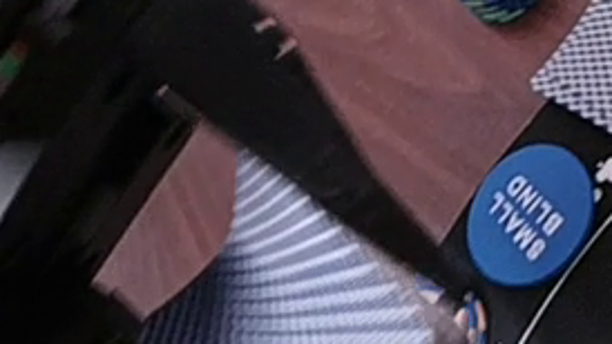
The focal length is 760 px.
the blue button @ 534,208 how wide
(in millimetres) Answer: around 49 millimetres
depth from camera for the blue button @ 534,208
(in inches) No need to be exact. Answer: around 9 inches
